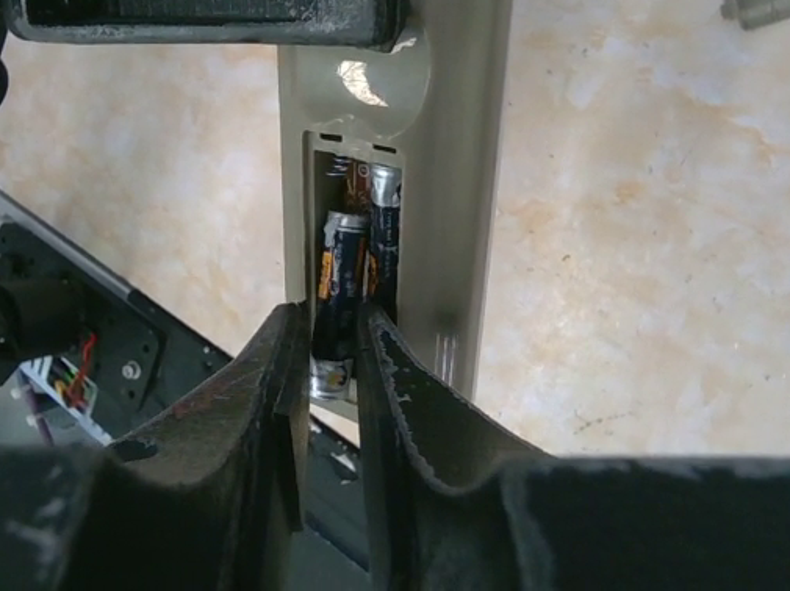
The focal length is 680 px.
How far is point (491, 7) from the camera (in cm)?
11.8
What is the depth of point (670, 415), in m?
0.331
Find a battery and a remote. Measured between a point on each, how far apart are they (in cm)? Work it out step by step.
Battery: pixel (341, 271), depth: about 14.2 cm
Remote: pixel (468, 122), depth: about 12.6 cm
Gap in the image plane: about 3.7 cm
Depth gap = 14.2 - 12.6 = 1.6 cm
Distance = sqrt(gap in the image plane^2 + depth gap^2) = sqrt(3.7^2 + 1.6^2) = 4.0 cm
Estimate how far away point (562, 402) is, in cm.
35.7
